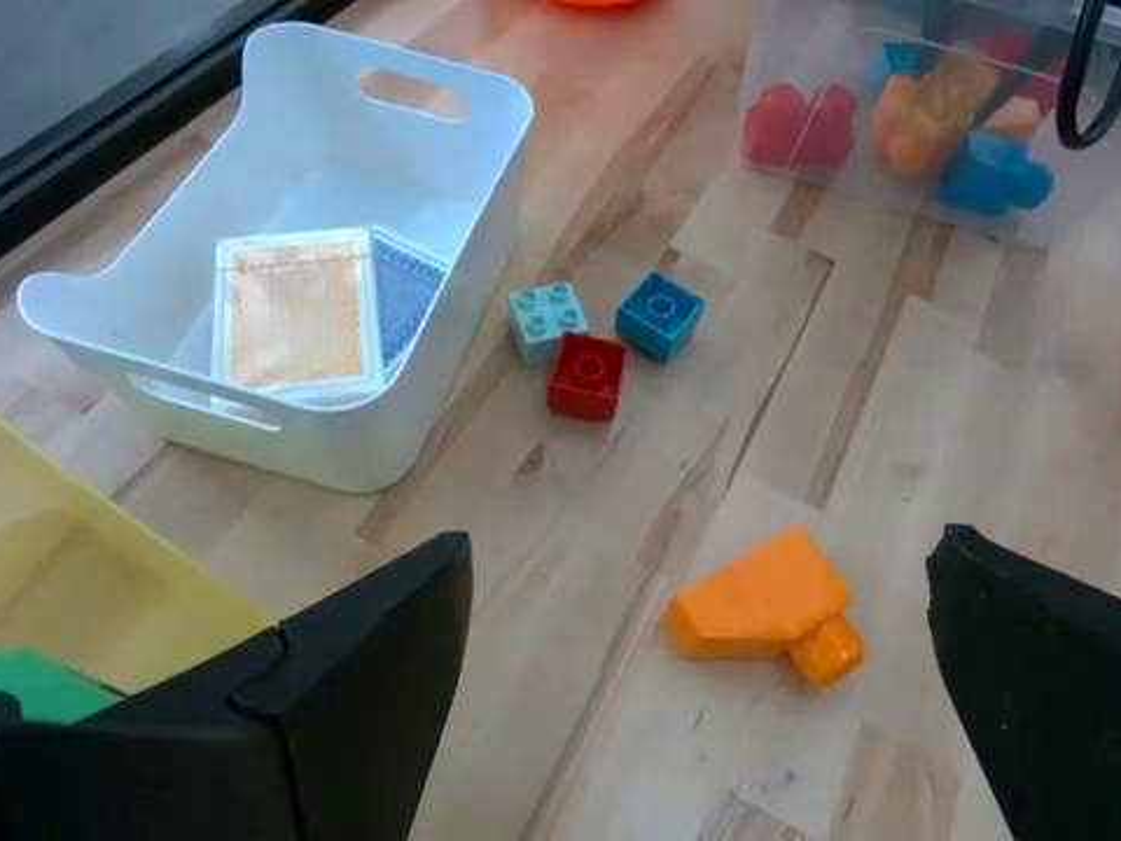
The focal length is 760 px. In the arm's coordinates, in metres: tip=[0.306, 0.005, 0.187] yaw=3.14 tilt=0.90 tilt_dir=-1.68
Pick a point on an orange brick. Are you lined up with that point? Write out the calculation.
Orange brick: pixel (757, 603)
Where the gripper would land if lowered vertically: (585, 759)
Error right in the picture ≈ 0.062 m
Error up in the picture ≈ 0.052 m
Picture right, in the arm's axes = (cos(yaw), sin(yaw)) = (cos(3.14), sin(3.14)) = (-1.000, 0.002)
Picture up, in the arm's axes = (-sin(yaw), cos(yaw)) = (-0.002, -1.000)
Move = error right · picture right + error up · picture up = 0.062 · (-1.000, 0.002) + 0.052 · (-0.002, -1.000) = (-0.062, -0.052) m
Target = tip + move = (0.306, 0.005) + (-0.062, -0.052) = (0.244, -0.047) m
Distance to move = √((-0.062)² + (-0.052)²) = 0.081 m
Lined up (within 0.02 m)? 0.081 ≥ 0.02, so no
